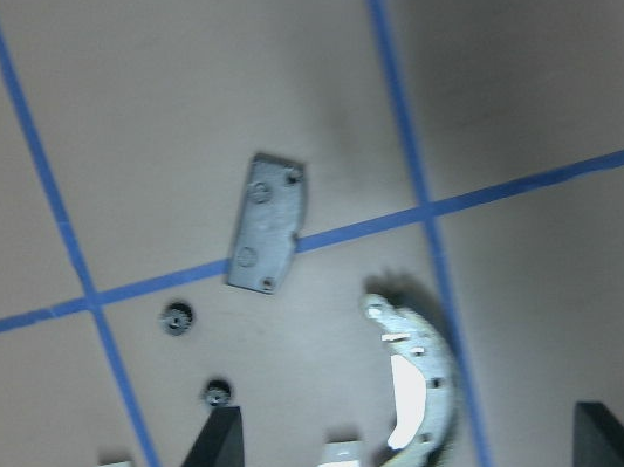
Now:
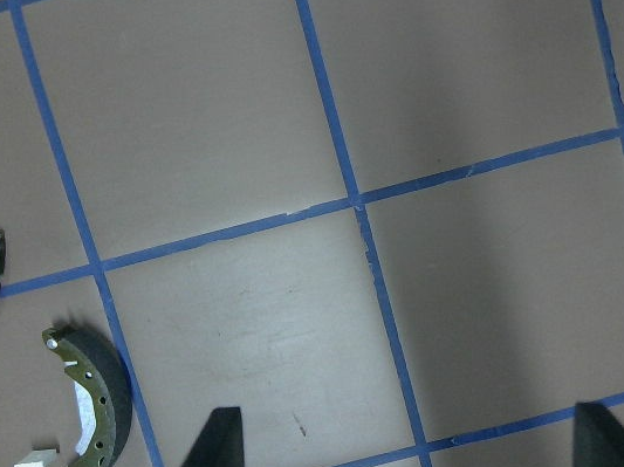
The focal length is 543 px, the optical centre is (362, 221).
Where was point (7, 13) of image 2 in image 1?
out of view
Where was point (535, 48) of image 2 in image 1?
out of view
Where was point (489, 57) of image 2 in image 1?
out of view
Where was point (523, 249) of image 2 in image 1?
out of view
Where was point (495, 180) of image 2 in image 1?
out of view
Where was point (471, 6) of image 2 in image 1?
out of view
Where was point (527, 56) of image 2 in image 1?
out of view
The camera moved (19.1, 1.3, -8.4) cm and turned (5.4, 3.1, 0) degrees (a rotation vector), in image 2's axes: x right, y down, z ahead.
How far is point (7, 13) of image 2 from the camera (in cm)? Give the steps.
Same point in image 1: out of view, so can't triangulate
Estimated depth ≈ 46.4 cm
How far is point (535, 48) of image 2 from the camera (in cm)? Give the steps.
Same point in image 1: out of view, so can't triangulate
Estimated depth ≈ 46.8 cm
